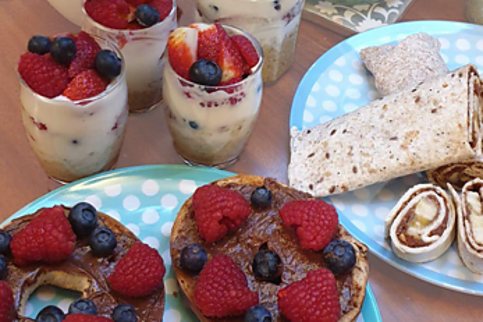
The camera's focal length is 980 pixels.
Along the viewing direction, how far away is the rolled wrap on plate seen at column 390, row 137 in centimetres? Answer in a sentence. The distance from the camera to the rolled wrap on plate seen at column 390, row 137 is 58.6 centimeters.
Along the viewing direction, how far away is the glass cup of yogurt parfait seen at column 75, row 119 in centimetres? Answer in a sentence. The distance from the camera to the glass cup of yogurt parfait seen at column 75, row 119 is 52.2 centimeters.
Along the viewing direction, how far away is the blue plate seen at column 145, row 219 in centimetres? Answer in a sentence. The distance from the camera to the blue plate seen at column 145, row 219 is 55.6 centimeters.
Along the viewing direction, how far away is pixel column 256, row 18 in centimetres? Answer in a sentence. The distance from the camera to pixel column 256, row 18 is 59.9 centimeters.
